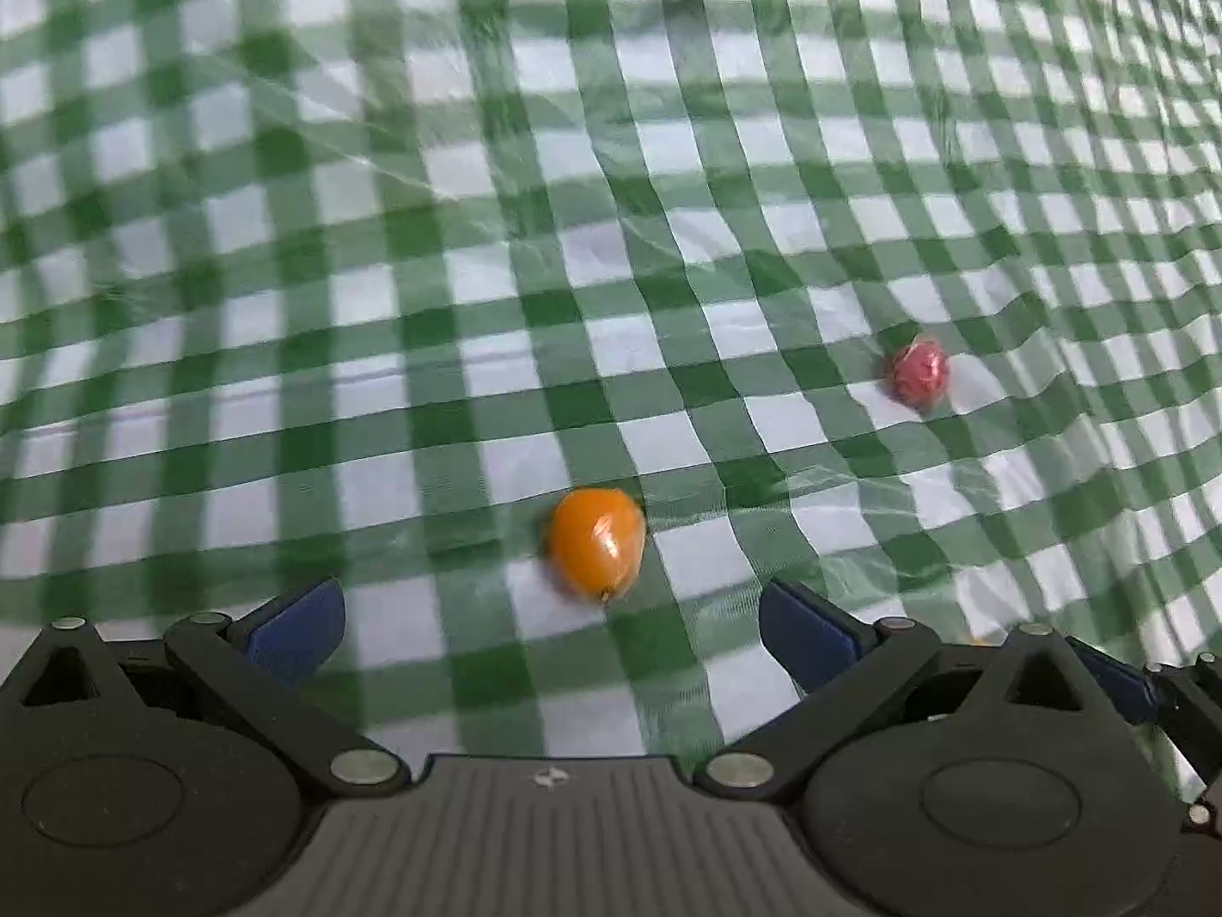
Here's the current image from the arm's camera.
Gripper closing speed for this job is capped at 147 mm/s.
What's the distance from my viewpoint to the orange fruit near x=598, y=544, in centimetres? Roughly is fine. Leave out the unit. 22
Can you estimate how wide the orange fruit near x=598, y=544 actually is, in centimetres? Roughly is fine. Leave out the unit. 4
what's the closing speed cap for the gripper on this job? The gripper closing speed is capped at 147 mm/s.
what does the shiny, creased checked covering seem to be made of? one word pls Plastic
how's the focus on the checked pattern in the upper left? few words soft and blurry
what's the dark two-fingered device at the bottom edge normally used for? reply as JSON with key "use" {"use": "gripping and picking up objects"}
